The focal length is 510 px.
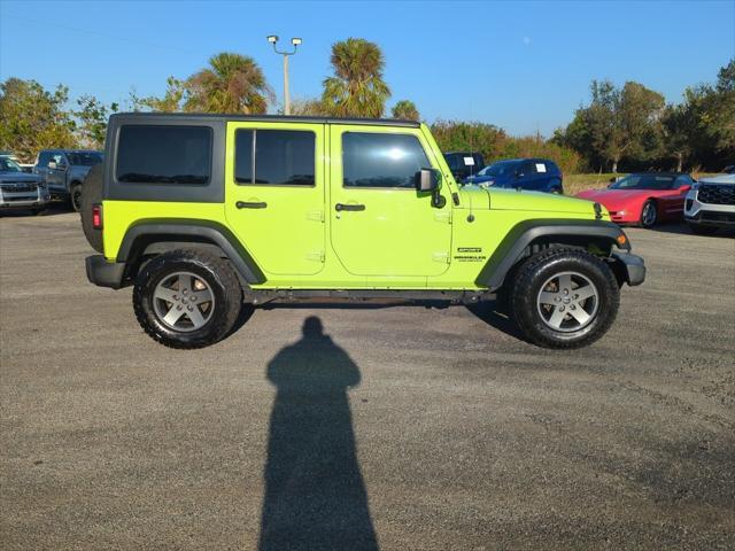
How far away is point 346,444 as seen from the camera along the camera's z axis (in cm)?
295

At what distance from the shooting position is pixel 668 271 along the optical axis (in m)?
7.73

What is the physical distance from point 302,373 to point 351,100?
986 inches

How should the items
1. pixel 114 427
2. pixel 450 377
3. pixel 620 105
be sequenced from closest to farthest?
pixel 114 427 → pixel 450 377 → pixel 620 105

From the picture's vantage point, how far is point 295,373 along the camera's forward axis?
3.94 m

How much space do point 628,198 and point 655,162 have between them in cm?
3761

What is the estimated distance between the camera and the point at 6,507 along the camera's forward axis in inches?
93.9

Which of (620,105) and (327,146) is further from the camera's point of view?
(620,105)

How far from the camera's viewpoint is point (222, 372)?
3.98 m

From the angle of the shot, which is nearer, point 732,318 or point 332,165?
point 332,165

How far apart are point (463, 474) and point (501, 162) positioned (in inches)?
548

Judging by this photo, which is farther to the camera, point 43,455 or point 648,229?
point 648,229

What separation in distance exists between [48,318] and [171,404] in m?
2.81

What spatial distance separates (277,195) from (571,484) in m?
3.02

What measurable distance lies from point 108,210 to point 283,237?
1484 millimetres

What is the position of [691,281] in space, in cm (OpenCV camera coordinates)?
(452, 9, 710)

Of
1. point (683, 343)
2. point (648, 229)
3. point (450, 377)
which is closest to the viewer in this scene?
point (450, 377)

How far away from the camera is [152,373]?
3953 mm

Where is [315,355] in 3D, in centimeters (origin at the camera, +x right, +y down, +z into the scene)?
(-44, 68, 432)

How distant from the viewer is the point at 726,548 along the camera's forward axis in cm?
216

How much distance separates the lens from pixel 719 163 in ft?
133

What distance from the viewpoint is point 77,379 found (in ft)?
12.7

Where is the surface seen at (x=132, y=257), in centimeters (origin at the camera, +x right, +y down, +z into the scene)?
(-204, -15, 442)
